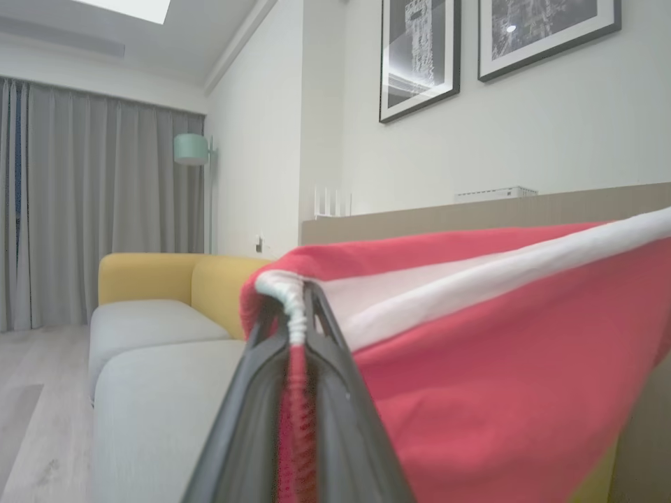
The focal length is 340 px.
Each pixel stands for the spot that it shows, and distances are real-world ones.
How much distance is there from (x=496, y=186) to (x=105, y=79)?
10.895 feet

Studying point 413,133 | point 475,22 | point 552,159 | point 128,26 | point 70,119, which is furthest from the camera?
point 70,119

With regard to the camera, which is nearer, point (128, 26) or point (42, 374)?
point (42, 374)

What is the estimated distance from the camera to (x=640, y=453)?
0.694 meters

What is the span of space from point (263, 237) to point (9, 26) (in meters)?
2.649

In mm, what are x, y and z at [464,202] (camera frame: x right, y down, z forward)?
(377, -142, 1064)

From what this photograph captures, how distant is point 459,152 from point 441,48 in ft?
1.416

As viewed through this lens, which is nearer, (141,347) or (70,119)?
(141,347)

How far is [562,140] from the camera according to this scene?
110.8 centimetres

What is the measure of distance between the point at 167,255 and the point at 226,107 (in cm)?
136.4

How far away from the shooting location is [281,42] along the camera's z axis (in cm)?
202.8

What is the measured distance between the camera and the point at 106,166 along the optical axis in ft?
9.483

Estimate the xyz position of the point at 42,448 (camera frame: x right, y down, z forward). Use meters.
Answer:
(-1.042, 0.705, 1.039)

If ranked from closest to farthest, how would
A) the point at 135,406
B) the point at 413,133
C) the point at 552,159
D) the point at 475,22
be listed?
the point at 135,406, the point at 552,159, the point at 475,22, the point at 413,133

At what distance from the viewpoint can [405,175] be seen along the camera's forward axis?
1.606 meters

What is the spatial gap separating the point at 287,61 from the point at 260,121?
1.425 feet

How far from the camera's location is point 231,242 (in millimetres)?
2712

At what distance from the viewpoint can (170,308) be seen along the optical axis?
1.941 m

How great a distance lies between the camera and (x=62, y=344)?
2.174 m

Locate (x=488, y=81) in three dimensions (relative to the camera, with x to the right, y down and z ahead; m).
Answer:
(0.542, -0.609, 1.301)

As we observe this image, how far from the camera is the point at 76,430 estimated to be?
1.175 meters

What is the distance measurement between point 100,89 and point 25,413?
2773mm

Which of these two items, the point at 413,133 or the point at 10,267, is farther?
the point at 10,267
